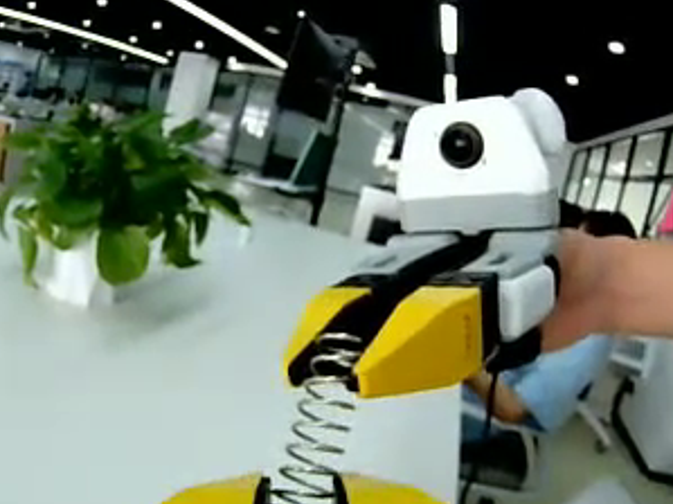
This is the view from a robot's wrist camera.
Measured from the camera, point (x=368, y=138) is 589 cm away.
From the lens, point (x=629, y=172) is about 495 cm away.
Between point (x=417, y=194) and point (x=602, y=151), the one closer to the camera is point (x=417, y=194).
